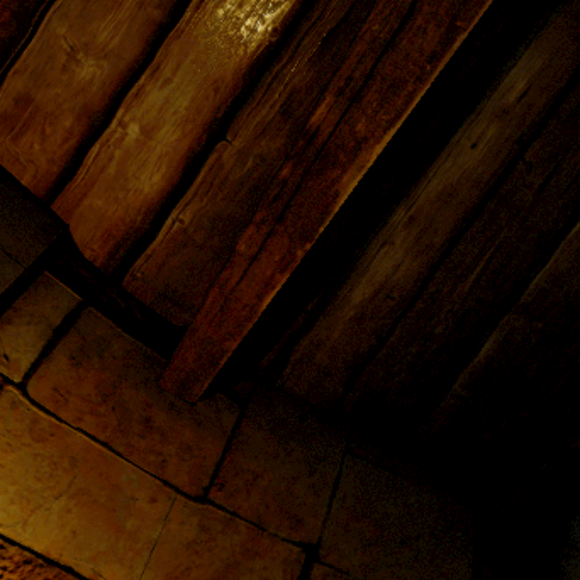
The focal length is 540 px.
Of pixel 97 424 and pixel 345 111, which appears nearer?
pixel 345 111

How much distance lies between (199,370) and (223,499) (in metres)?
0.68

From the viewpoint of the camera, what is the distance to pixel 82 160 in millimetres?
2598

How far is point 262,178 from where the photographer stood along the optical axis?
2.38m

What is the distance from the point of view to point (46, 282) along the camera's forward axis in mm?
2802

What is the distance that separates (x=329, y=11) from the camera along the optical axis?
6.28 feet

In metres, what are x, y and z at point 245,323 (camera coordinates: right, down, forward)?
(-0.20, 0.16, 2.36)

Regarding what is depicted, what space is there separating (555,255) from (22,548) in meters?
2.47

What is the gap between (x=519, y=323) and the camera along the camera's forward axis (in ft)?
8.07

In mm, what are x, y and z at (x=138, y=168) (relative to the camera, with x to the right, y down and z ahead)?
(-706, -542, 2535)

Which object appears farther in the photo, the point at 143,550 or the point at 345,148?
the point at 143,550

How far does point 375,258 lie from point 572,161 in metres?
0.80

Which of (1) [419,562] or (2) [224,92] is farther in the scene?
(1) [419,562]

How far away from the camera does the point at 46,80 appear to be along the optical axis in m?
2.38

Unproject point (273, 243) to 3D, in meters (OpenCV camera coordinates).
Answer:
(-0.07, -0.16, 2.03)

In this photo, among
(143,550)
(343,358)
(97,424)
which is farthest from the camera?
(343,358)

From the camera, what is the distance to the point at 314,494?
9.39 feet

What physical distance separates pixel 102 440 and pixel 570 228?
2218mm

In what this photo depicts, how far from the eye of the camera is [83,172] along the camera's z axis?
2.64m

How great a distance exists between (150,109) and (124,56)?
209 millimetres

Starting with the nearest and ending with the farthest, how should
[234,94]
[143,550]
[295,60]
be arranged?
[295,60] < [234,94] < [143,550]

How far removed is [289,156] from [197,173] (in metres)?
0.78

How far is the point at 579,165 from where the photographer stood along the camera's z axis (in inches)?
78.4
